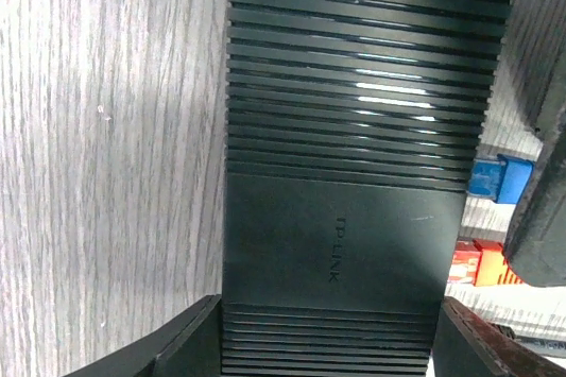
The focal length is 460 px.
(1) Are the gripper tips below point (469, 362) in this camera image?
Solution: No.
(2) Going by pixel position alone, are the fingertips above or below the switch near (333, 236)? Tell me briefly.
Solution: The fingertips appear below the switch near (333, 236) in the image.
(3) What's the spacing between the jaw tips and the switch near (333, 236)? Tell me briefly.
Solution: The separation between the fingertips and the switch near (333, 236) measures 3.4 cm.
